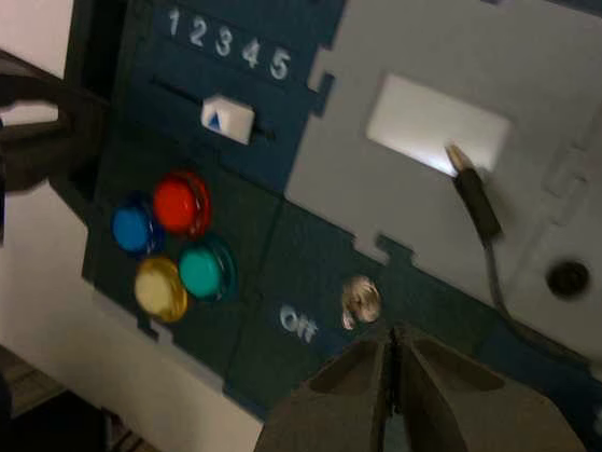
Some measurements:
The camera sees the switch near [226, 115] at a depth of 7.1 inches.
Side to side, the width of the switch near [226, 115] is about 0.6 inches.
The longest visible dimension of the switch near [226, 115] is 0.8 inches.
